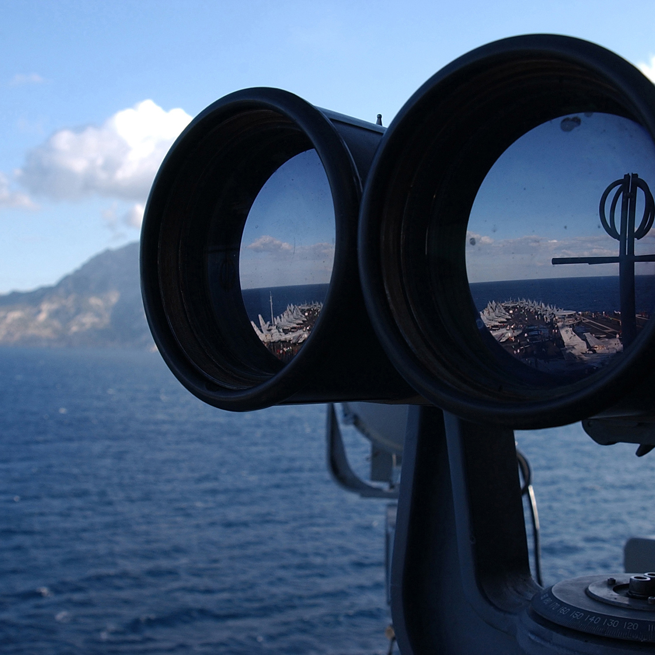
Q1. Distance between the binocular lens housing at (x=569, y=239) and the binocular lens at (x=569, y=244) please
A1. The 3D distance between the binocular lens housing at (x=569, y=239) and the binocular lens at (x=569, y=244) comes to 0.002 m.

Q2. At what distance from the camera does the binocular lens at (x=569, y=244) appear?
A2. The distance between the camera and the binocular lens at (x=569, y=244) comes out to 0.594 m.

